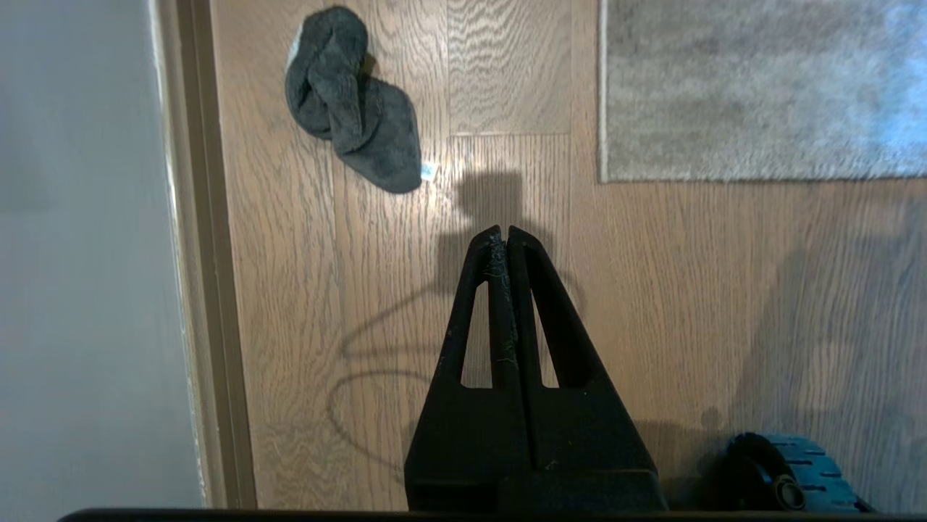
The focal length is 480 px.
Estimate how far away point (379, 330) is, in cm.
53.8
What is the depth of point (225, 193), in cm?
51.2
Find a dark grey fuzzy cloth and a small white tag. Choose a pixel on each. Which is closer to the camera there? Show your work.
Dark grey fuzzy cloth: pixel (349, 107), depth ≈ 42.9 cm
Small white tag: pixel (429, 169), depth ≈ 50.7 cm
Comparison: 42.9 < 50.7
Answer: dark grey fuzzy cloth
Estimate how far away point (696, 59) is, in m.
0.48
